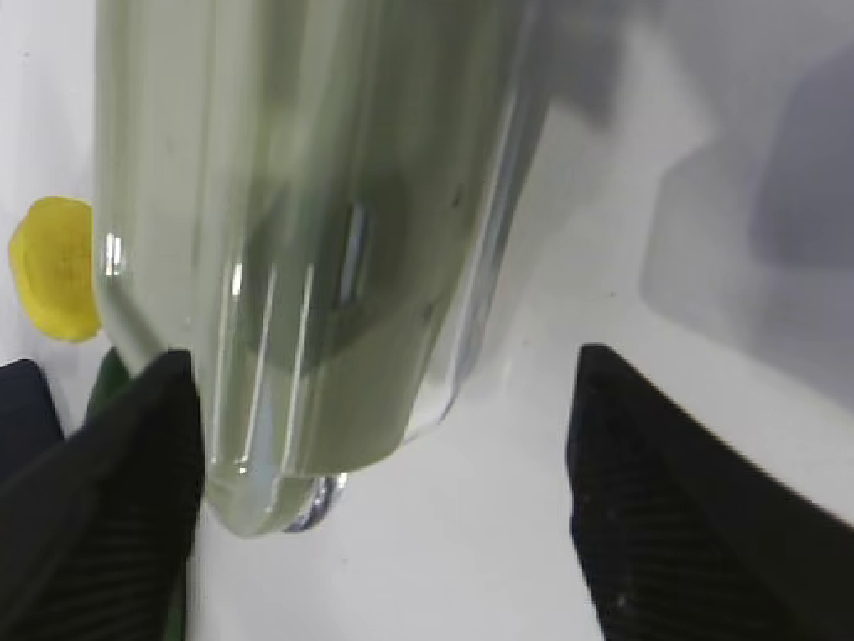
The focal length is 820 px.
The gap between the jaw tips and the lunch box at (301, 180) is about 35 millimeters.
Straight-line range from the fingertips to the cucumber at (106, 381): 229 millimeters.
